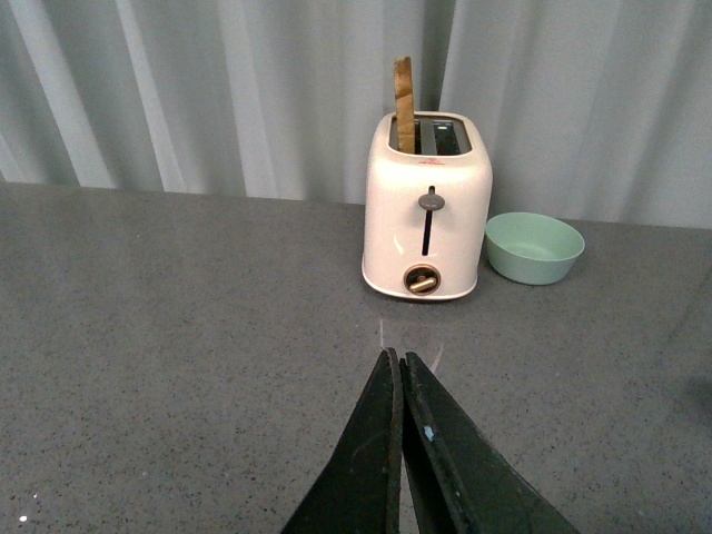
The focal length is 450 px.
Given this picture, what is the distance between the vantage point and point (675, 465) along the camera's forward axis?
13.60 inches

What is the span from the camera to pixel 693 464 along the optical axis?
0.347 meters

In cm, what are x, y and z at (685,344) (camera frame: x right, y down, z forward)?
(34.7, 7.5, 46.2)

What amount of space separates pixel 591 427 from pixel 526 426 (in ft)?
0.182

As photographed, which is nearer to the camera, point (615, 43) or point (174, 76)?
point (615, 43)

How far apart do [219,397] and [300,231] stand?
0.318 m

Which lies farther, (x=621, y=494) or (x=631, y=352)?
(x=631, y=352)

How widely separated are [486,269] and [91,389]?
459mm

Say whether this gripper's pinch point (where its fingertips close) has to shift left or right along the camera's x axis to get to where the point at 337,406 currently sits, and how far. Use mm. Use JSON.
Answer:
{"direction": "left", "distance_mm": 25}

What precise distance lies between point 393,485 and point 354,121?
0.639 metres

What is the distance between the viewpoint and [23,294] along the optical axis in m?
0.525

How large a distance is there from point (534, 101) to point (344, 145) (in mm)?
276

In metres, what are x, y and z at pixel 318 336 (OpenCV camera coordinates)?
(-0.039, 0.066, 0.465)

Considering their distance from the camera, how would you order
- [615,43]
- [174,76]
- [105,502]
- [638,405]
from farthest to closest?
[174,76]
[615,43]
[638,405]
[105,502]

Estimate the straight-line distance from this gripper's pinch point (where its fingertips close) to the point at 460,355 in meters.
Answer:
0.361

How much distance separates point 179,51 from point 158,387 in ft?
1.598

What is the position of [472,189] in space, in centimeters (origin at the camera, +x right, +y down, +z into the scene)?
(11.2, -8.1, 42.8)

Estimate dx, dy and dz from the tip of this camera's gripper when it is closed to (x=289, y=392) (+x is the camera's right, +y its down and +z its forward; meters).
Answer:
(-0.068, 0.086, 0.300)

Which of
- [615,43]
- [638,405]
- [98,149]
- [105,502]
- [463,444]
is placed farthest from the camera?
[98,149]

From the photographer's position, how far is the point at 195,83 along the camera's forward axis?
0.663m

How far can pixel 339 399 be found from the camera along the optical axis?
0.395 metres

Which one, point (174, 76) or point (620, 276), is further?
point (174, 76)

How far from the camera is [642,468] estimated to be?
343 mm

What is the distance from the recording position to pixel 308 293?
1.737 ft

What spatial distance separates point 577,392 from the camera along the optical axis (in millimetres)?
405

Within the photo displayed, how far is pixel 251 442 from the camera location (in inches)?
14.05

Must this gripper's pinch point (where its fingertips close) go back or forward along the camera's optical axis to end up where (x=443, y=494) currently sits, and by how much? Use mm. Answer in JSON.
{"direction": "back", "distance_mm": 36}
